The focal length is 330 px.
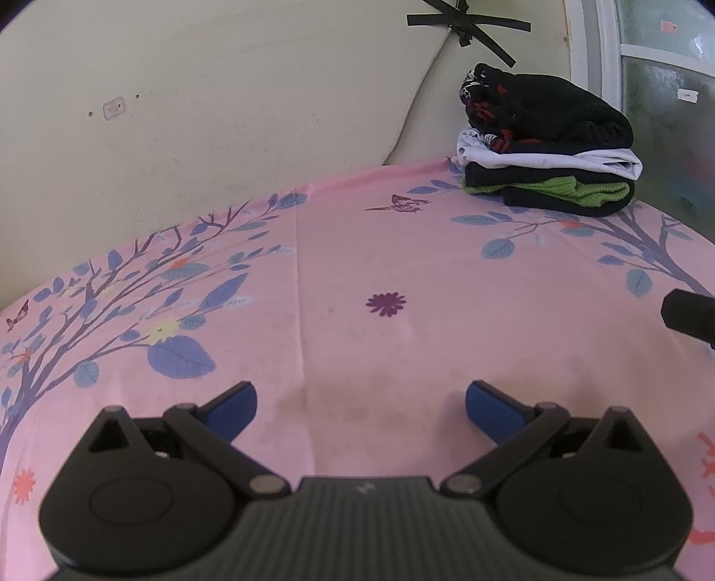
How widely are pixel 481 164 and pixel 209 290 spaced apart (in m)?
0.305

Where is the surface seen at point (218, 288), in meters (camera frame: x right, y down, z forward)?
(-0.128, -0.016, 0.271)

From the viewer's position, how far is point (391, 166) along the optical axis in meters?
0.458

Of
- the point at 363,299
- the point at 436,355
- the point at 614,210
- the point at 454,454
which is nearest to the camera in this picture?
the point at 454,454

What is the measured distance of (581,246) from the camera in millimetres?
253

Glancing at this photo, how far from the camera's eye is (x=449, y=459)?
0.131m

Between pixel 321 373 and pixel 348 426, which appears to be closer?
pixel 348 426

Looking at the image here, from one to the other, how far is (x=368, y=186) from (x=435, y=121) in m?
0.149

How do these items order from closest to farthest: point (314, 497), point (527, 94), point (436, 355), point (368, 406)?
point (314, 497), point (368, 406), point (436, 355), point (527, 94)

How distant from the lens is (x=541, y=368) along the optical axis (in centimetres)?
16.0

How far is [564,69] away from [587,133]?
0.319 metres

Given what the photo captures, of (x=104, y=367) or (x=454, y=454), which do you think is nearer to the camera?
(x=454, y=454)

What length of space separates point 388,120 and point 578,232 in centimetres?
30.1

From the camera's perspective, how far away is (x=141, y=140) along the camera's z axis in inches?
13.18

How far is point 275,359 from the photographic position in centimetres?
19.3

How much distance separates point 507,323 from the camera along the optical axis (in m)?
0.192

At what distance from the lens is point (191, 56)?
294 mm

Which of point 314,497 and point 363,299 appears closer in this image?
point 314,497

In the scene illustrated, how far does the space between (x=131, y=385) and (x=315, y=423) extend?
0.140 metres

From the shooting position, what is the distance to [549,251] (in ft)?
0.829

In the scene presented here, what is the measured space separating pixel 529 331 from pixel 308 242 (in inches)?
8.78

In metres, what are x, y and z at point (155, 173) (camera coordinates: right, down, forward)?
(-0.290, -0.185, 0.368)

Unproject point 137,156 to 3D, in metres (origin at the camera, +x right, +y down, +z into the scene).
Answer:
(-0.312, -0.207, 0.344)
